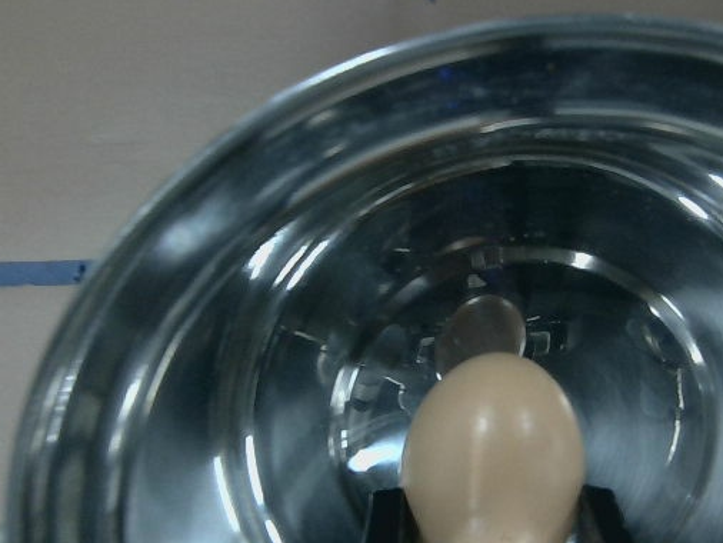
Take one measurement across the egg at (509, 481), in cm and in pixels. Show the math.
Real size ≈ 4.1 cm
Edge pixels: (404, 454), (576, 499)
Size in pixels = √((576 - 404)² + (499 - 454)²) = 178 px
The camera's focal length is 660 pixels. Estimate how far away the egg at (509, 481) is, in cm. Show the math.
Distance from the camera = focal length · real size / size in pixels = 660 · 4.1 / 178 = 15.2 cm
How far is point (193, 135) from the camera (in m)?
0.247
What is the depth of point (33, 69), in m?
0.244
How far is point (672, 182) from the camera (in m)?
0.184
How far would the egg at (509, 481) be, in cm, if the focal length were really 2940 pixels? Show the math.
Distance from the camera = focal length · real size / size in pixels = 2940 · 4.1 / 178 = 67.7 cm
